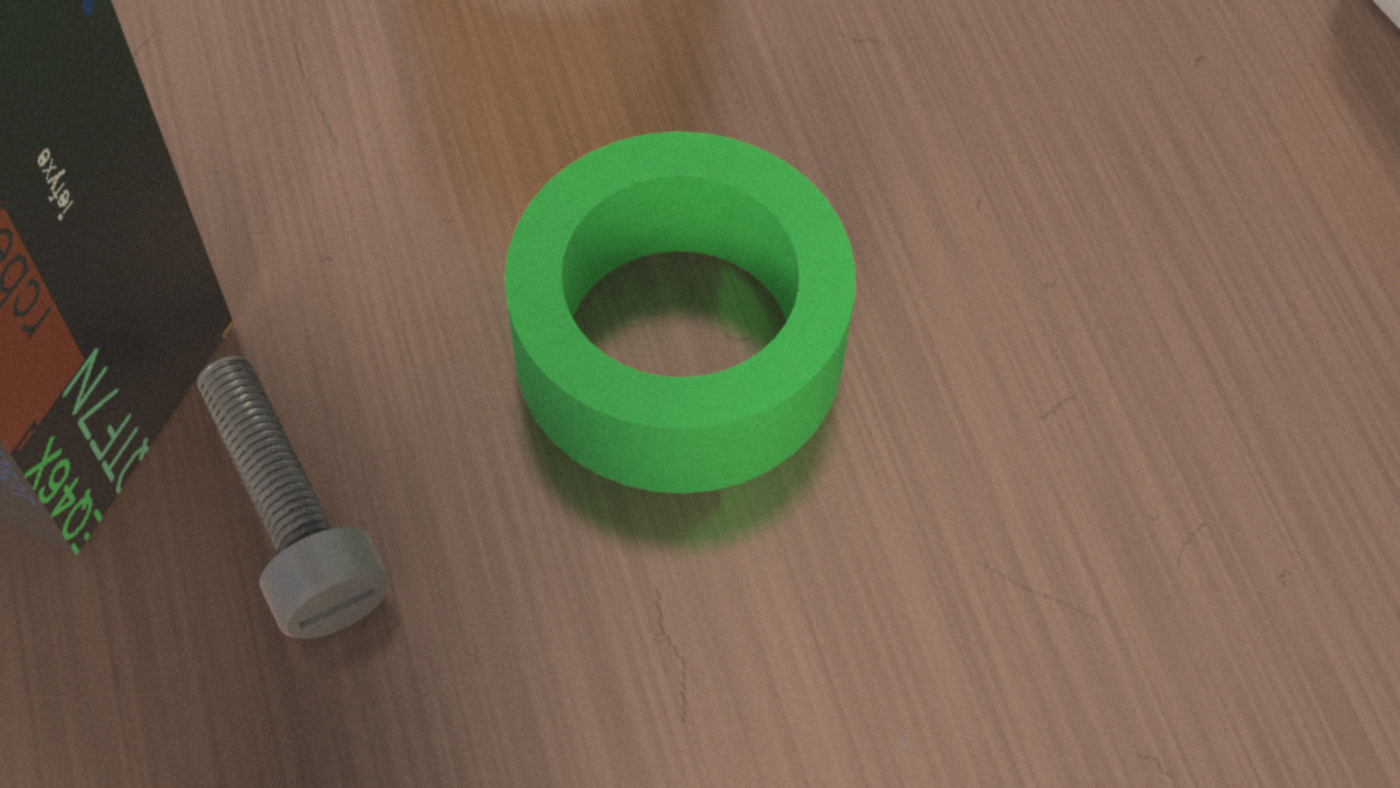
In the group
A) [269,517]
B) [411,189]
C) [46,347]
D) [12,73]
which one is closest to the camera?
[12,73]

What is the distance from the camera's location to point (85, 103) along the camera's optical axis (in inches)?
8.57

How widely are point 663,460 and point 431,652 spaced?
0.040m

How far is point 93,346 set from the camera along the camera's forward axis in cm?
24.1

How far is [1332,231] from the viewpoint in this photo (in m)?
0.287

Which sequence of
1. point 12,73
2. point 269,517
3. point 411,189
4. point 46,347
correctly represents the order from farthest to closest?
point 411,189
point 269,517
point 46,347
point 12,73

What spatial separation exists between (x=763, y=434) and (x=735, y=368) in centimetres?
1.0

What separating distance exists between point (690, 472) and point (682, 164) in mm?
43

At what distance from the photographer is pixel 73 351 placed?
0.776 feet

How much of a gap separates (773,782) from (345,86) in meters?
0.127

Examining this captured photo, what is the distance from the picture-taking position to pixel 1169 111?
0.298 m

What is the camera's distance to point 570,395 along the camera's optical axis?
0.250 meters

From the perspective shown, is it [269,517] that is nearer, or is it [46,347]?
[46,347]

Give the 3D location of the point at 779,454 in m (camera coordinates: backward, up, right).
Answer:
(-0.264, -0.008, 0.011)

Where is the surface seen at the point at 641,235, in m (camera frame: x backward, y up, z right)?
(-0.278, 0.023, -0.008)

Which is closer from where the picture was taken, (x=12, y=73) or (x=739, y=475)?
(x=12, y=73)

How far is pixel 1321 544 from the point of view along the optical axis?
0.862 ft

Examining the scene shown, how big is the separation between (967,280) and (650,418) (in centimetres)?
6.0

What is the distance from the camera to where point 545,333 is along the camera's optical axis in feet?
0.835

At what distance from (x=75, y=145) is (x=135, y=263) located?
0.026 meters

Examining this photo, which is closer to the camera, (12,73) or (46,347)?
(12,73)

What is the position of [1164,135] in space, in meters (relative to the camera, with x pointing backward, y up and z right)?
(-0.295, 0.040, 0.071)

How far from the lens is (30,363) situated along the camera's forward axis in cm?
22.8
